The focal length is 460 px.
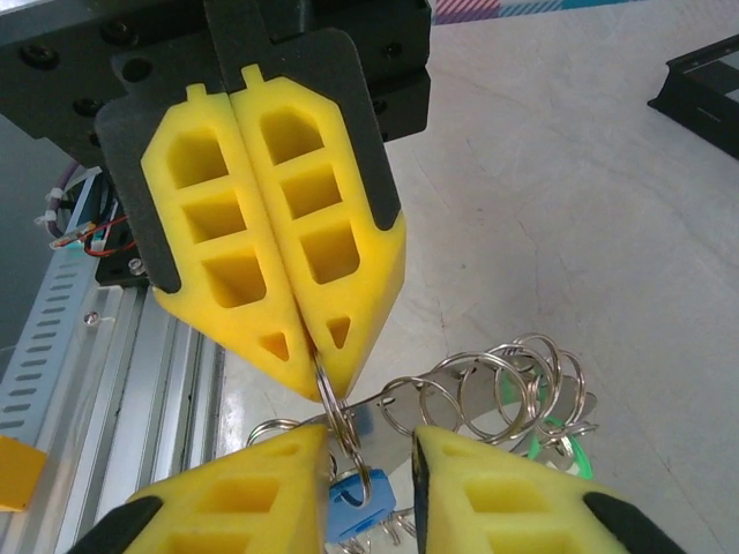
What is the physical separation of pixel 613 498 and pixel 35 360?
0.37 metres

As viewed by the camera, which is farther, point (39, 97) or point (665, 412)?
point (665, 412)

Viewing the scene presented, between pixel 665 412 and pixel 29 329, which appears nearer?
pixel 665 412

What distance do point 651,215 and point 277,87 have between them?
0.36 meters

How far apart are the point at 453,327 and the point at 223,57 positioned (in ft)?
0.82

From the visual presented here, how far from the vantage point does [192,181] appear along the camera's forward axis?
91 millimetres

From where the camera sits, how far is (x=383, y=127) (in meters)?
0.14

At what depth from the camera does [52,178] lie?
44.0cm

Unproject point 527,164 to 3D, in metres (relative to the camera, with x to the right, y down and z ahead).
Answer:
(0.144, -0.101, 0.399)

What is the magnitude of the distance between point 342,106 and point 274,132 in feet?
0.05

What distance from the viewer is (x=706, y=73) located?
39.0 cm

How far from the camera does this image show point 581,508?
6.1 centimetres

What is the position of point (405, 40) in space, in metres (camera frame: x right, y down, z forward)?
(0.011, -0.063, 0.120)

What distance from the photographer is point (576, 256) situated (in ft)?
1.10

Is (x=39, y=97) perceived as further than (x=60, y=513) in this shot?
No

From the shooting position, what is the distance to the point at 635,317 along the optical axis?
30.2 centimetres

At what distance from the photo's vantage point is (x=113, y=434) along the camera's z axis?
0.934 ft
